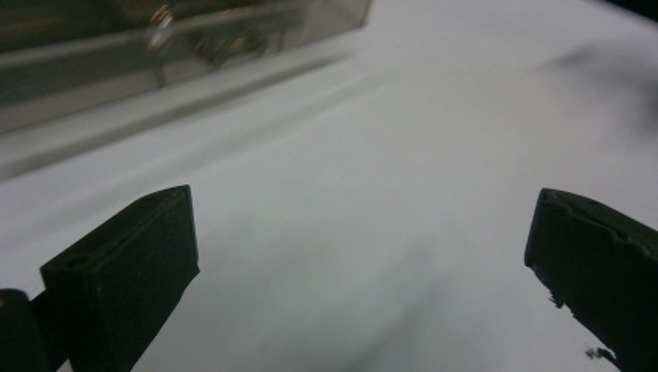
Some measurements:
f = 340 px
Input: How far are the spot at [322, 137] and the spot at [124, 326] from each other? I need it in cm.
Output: 16.1 cm
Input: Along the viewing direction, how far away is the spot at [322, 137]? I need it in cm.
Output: 20.8 cm
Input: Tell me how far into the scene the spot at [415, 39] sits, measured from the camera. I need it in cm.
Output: 31.7 cm
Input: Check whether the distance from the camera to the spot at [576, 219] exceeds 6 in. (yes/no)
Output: no
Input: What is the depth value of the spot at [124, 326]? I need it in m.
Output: 0.061 m
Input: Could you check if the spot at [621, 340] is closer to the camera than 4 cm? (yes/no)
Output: no
